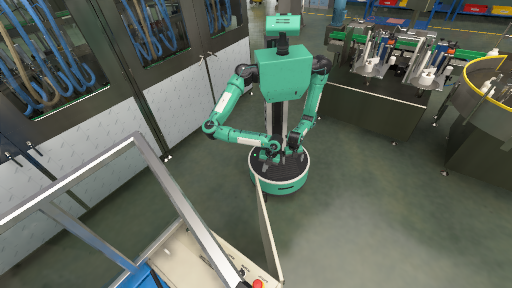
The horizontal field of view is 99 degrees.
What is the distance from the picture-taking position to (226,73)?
106.72 inches

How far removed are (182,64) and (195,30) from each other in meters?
0.349

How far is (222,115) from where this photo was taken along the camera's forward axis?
1234mm

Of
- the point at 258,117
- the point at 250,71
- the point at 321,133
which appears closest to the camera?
the point at 250,71

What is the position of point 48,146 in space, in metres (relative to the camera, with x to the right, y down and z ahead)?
(-1.440, 0.017, 1.520)

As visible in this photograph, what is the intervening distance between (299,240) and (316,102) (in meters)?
1.096

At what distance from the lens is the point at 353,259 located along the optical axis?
1642 mm

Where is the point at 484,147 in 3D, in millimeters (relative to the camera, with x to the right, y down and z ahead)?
(1851, 28, 1775)

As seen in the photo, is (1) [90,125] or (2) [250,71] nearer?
(2) [250,71]

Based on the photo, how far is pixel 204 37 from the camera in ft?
7.357

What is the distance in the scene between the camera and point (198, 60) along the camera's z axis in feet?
7.512

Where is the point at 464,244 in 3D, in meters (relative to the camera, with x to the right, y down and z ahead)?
(1.591, 0.767, 1.672)

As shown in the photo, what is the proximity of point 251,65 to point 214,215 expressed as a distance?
1.334 meters

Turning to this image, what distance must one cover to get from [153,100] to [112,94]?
0.357 metres

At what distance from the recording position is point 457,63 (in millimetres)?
2239

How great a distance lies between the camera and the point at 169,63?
6.668 ft

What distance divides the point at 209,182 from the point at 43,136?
1.299 meters

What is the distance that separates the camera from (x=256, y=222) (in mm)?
1895

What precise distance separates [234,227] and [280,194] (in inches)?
19.31

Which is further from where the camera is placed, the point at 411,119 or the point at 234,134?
the point at 411,119

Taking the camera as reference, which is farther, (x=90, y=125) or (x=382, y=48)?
(x=382, y=48)

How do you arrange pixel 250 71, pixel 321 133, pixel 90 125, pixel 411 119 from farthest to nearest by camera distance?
pixel 321 133 > pixel 411 119 > pixel 90 125 > pixel 250 71

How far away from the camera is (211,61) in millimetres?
2439
